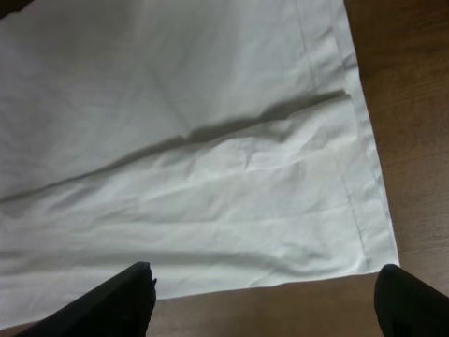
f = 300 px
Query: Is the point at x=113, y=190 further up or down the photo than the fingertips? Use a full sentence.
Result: The point at x=113, y=190 is further up in the photo.
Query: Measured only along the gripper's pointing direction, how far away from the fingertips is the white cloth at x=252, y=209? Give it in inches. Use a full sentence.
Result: Only counting the approach direction, the white cloth at x=252, y=209 is forward of the fingertip plane by 6.4 in.
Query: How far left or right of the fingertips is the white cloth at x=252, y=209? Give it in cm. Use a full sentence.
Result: To line the gripper up with the white cloth at x=252, y=209, it needs to move 1.2 cm left.
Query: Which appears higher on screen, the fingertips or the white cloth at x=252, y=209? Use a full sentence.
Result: In the 2D image, the white cloth at x=252, y=209 appears higher than the fingertips.
